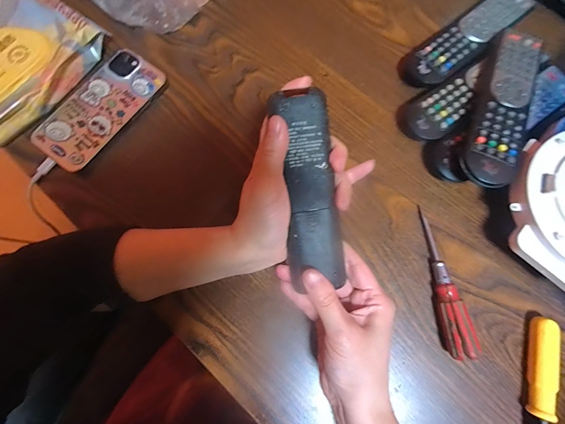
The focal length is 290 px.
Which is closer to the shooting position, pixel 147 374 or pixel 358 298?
pixel 358 298

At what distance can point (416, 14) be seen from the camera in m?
0.351

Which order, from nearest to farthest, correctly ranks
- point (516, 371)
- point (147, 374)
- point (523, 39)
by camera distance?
point (516, 371) → point (523, 39) → point (147, 374)

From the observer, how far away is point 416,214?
11.91 inches

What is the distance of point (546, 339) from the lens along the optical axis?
0.845ft

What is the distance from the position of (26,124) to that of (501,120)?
0.496 meters

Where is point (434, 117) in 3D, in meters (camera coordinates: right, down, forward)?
(0.162, -0.101, 0.298)

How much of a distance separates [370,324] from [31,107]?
401 mm

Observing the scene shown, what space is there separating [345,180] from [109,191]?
254 millimetres

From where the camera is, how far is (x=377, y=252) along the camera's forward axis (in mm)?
297

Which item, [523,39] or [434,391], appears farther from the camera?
[523,39]

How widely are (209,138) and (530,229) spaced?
13.08 inches

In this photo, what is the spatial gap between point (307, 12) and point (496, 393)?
1.511 ft

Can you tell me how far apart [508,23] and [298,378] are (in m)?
0.460

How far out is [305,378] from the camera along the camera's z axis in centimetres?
27.3

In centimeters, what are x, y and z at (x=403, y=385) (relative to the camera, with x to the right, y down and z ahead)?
(11.1, 15.7, 27.0)

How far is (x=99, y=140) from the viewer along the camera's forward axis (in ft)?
1.080

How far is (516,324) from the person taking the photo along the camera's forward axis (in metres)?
0.274

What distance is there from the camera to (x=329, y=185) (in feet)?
0.719

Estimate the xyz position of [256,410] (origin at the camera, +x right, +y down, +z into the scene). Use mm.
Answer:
(-22, 176, 272)

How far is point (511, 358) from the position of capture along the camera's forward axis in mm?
270

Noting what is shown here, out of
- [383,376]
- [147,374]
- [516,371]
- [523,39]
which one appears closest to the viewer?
[383,376]

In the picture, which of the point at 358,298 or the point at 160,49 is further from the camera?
the point at 160,49
